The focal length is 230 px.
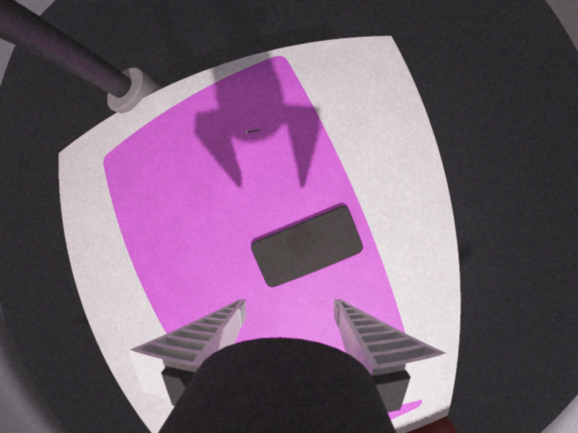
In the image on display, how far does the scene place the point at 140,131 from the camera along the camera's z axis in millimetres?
325

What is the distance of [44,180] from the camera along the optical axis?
3.746ft

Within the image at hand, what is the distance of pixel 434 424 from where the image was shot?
318 millimetres

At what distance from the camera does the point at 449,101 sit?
0.97 metres

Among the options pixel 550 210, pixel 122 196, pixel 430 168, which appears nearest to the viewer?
pixel 430 168

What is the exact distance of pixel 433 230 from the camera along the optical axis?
304 millimetres

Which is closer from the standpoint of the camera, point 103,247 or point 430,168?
point 430,168

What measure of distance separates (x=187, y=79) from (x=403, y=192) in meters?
0.38

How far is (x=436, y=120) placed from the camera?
3.217 feet

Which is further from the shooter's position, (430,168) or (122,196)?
(122,196)

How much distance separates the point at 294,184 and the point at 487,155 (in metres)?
1.33

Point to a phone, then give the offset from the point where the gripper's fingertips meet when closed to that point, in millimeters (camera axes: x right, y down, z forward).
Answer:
[307,247], offset (24, -28, 142)

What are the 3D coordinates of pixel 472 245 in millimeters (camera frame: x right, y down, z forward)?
(983, 157, 985)

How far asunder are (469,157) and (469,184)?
0.15 m

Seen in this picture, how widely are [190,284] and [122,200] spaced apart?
0.19 metres

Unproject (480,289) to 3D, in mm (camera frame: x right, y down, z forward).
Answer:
(1096, 416, 986)

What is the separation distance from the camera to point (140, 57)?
3.492 ft

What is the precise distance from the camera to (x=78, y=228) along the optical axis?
34.0 centimetres
